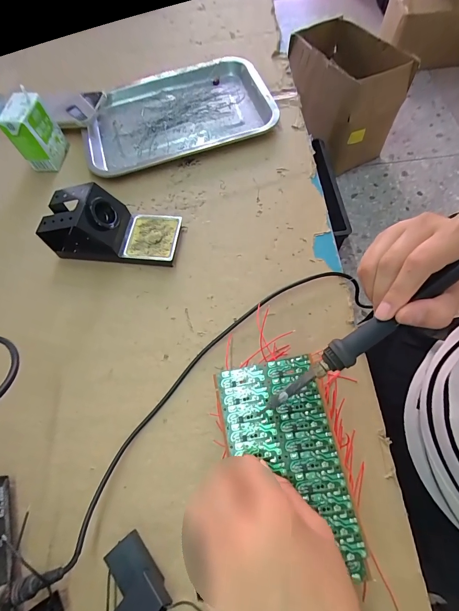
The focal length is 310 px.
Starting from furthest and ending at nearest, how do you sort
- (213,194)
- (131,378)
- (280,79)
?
(280,79), (213,194), (131,378)

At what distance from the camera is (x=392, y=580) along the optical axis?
0.865ft

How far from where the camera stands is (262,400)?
28.4 centimetres

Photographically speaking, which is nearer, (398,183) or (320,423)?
(320,423)

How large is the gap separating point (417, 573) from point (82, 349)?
0.394 meters

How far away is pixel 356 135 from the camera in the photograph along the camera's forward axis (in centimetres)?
126.7

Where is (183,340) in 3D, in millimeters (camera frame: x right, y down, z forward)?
(-55, 41, 367)

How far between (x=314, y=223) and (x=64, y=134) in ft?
1.449

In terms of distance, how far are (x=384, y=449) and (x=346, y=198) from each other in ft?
4.179

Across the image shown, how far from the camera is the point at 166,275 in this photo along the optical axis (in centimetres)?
40.3

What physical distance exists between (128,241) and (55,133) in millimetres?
241

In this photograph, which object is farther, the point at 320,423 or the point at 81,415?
the point at 81,415

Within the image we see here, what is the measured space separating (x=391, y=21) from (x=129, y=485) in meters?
2.538

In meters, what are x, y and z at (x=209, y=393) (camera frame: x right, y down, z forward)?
(-0.022, 0.097, 0.339)

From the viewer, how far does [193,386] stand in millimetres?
343

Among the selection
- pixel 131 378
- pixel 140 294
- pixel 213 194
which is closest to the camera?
pixel 131 378

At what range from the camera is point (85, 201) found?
0.366 meters

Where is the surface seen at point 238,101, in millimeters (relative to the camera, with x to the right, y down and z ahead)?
(15, -351, 532)

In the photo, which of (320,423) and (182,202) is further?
(182,202)

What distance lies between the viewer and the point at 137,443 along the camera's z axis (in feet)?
1.062

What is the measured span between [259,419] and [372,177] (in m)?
1.448

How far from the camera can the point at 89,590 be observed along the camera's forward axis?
0.276 metres

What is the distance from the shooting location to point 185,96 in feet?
1.758
